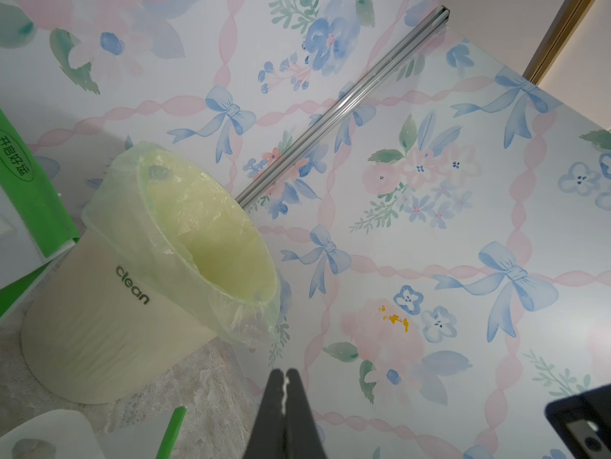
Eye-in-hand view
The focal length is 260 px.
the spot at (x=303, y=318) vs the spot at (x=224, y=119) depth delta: 12.3 centimetres
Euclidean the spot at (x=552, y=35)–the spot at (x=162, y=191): 230.6 centimetres
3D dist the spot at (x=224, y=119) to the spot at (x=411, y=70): 51.7 centimetres
